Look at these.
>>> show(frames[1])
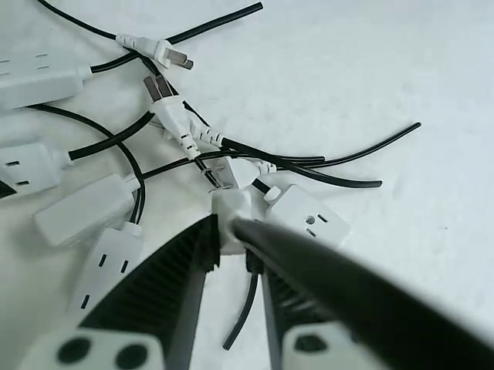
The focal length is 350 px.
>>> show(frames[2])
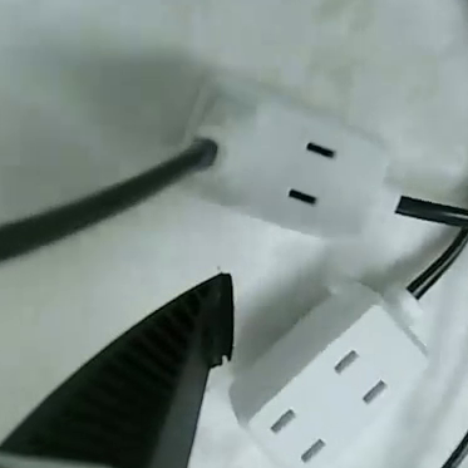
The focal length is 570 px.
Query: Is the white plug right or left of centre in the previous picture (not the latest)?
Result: Left
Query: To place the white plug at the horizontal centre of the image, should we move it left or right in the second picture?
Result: Left
